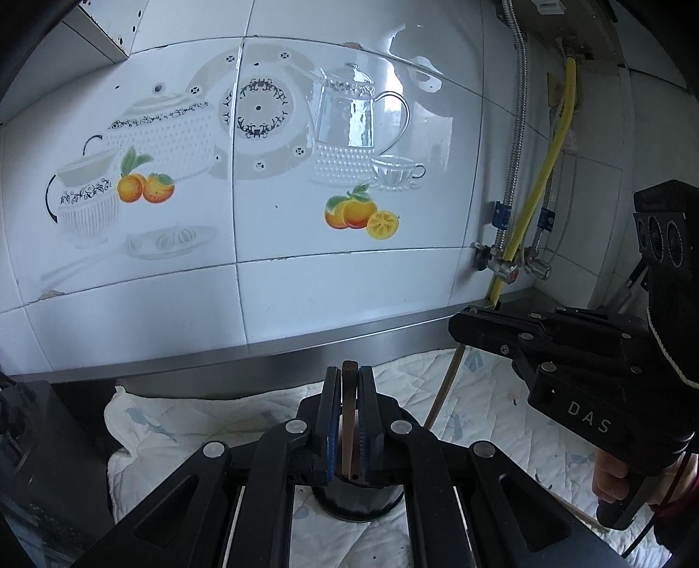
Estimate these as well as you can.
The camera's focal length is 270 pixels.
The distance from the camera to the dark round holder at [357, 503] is 200 mm.
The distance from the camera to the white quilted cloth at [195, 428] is 281 mm.
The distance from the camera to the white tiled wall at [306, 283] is 321 mm.
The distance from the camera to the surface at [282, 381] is 333 mm.
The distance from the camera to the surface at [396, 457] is 65 mm.
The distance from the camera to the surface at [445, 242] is 387 mm.
